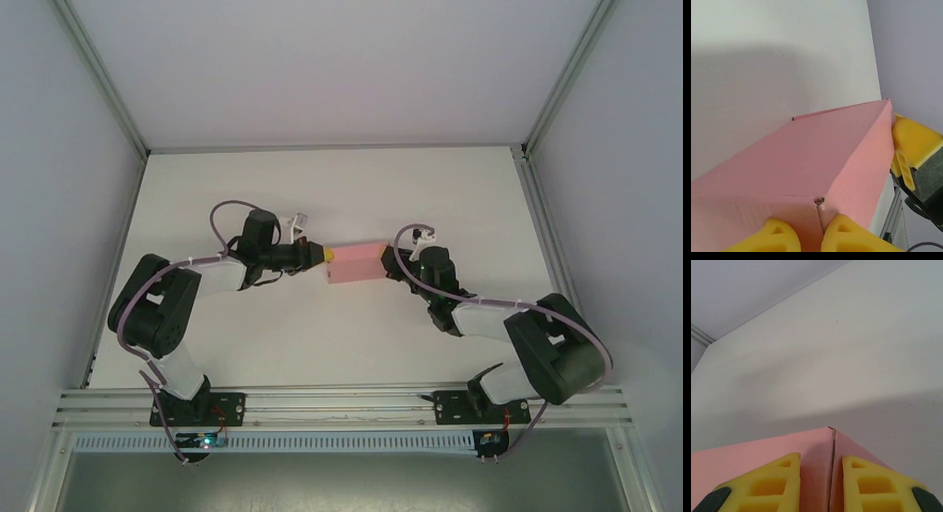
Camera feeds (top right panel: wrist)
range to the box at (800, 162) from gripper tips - 4 cm
